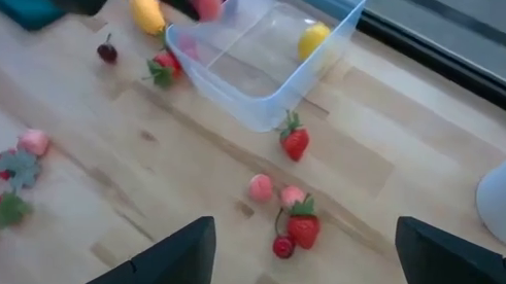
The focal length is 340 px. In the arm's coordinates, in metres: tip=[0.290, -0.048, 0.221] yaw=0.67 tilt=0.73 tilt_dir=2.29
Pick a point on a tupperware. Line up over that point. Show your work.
Tupperware: pixel (236, 50)
Going straight down, the gripper lands at: (307, 281)
Gap right in the image ≈ -0.083 m
Gap up in the image ≈ 0.277 m
Image right, in the arm's axes = (cos(yaw), sin(yaw)) = (cos(0.67), sin(0.67)) = (0.784, 0.621)
Image up, in the arm's axes = (-sin(yaw), cos(yaw)) = (-0.621, 0.784)
Move = gap right × image right + gap up × image up = -0.083 × (0.784, 0.621) + 0.277 × (-0.621, 0.784) = (-0.237, 0.166) m
Target = tip + move = (0.290, -0.048) + (-0.237, 0.166) = (0.053, 0.118) m
Length of the move = √((-0.237)² + 0.166²) = 0.289 m
Already lined up (within 0.02 m)? 0.289 ≥ 0.02, so no
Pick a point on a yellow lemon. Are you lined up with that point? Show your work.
Yellow lemon: pixel (309, 39)
Going straight down, the gripper lands at: (307, 281)
Gap right in the image ≈ 0.008 m
Gap up in the image ≈ 0.261 m
Image right, in the arm's axes = (cos(yaw), sin(yaw)) = (cos(0.67), sin(0.67)) = (0.784, 0.621)
Image up, in the arm's axes = (-sin(yaw), cos(yaw)) = (-0.621, 0.784)
Move = gap right × image right + gap up × image up = 0.008 × (0.784, 0.621) + 0.261 × (-0.621, 0.784) = (-0.156, 0.210) m
Target = tip + move = (0.290, -0.048) + (-0.156, 0.210) = (0.134, 0.162) m
Length of the move = √((-0.156)² + 0.210²) = 0.262 m
Lined up (within 0.02 m)? 0.262 ≥ 0.02, so no
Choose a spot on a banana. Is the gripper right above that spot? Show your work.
Banana: pixel (154, 16)
Going straight down, the gripper lands at: (307, 281)
Gap right in the image ≈ -0.184 m
Gap up in the image ≈ 0.313 m
Image right, in the arm's axes = (cos(yaw), sin(yaw)) = (cos(0.67), sin(0.67)) = (0.784, 0.621)
Image up, in the arm's axes = (-sin(yaw), cos(yaw)) = (-0.621, 0.784)
Move = gap right × image right + gap up × image up = -0.184 × (0.784, 0.621) + 0.313 × (-0.621, 0.784) = (-0.339, 0.131) m
Target = tip + move = (0.290, -0.048) + (-0.339, 0.131) = (-0.049, 0.083) m
Length of the move = √((-0.339)² + 0.131²) = 0.363 m
Lined up (within 0.02 m)? 0.363 ≥ 0.02, so no
